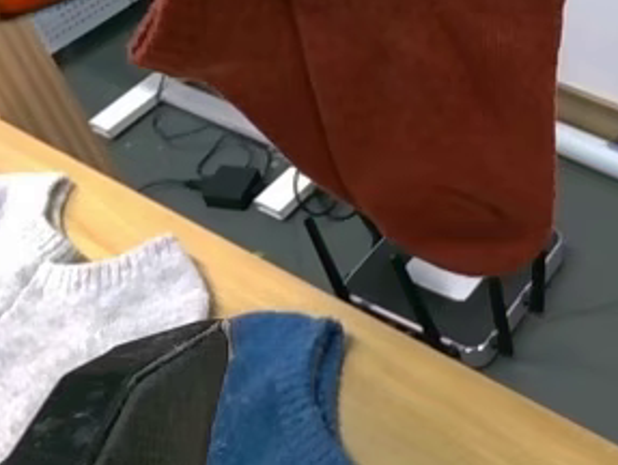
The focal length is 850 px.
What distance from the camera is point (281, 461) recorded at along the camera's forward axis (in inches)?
12.34

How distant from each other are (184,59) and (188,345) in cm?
15.7

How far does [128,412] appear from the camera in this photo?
77mm

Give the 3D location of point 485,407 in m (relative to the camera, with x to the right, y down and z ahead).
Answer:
(0.067, 0.066, 0.311)

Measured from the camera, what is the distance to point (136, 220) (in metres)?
0.42

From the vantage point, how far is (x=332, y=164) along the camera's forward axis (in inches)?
12.03

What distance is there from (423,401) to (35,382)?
16.0 centimetres

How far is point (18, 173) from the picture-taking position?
461 mm

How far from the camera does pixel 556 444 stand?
0.29 metres

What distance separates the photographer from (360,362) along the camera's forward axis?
0.34 m

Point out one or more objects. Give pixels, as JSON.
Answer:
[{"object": "rust red sock", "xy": [403, 61]}]

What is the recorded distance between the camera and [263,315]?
1.185 feet

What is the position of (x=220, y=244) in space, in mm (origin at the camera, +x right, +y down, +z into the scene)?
(-39, 6, 399)

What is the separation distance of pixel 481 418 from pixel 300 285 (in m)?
0.10
